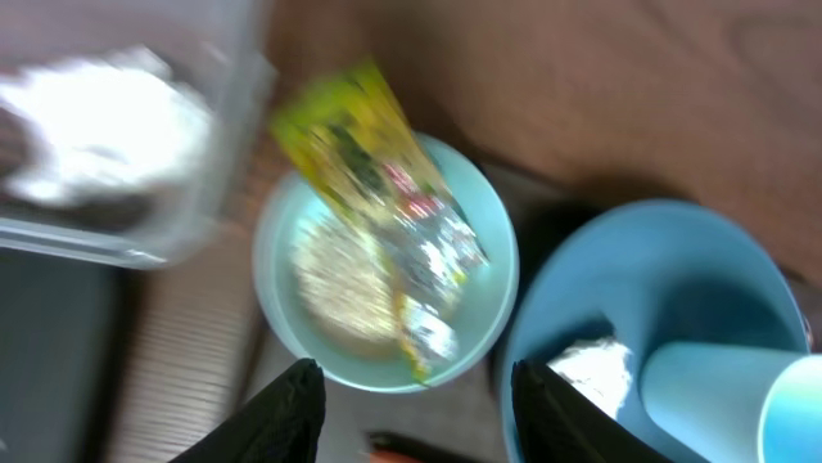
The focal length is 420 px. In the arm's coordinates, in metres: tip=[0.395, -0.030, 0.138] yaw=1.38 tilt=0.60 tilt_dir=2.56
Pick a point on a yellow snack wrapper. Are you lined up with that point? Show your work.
Yellow snack wrapper: at (373, 167)
Going straight down, the gripper lands at: (351, 320)
Gap right in the image ≈ 0.005 m
Gap up in the image ≈ 0.071 m
Image right, in the arm's axes = (cos(yaw), sin(yaw)) = (cos(1.38), sin(1.38)) = (0.190, 0.982)
Image up, in the arm's axes = (-sin(yaw), cos(yaw)) = (-0.982, 0.190)
Move = gap right × image right + gap up × image up = 0.005 × (0.190, 0.982) + 0.071 × (-0.982, 0.190) = (-0.069, 0.018) m
Target = tip + move = (0.395, -0.030) + (-0.069, 0.018) = (0.326, -0.012) m
Distance to move = √((-0.069)² + 0.018²) = 0.071 m
Lined up (within 0.02 m)? 0.071 ≥ 0.02, so no
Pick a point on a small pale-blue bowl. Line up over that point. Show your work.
Small pale-blue bowl: at (486, 278)
Going straight down, the gripper lands at: (351, 320)
Gap right in the image ≈ 0.069 m
Gap up in the image ≈ 0.022 m
Image right, in the arm's axes = (cos(yaw), sin(yaw)) = (cos(1.38), sin(1.38)) = (0.190, 0.982)
Image up, in the arm's axes = (-sin(yaw), cos(yaw)) = (-0.982, 0.190)
Move = gap right × image right + gap up × image up = 0.069 × (0.190, 0.982) + 0.022 × (-0.982, 0.190) = (-0.008, 0.072) m
Target = tip + move = (0.395, -0.030) + (-0.008, 0.072) = (0.387, 0.042) m
Distance to move = √((-0.008)² + 0.072²) = 0.072 m
Already lined up (within 0.02 m)? 0.072 ≥ 0.02, so no
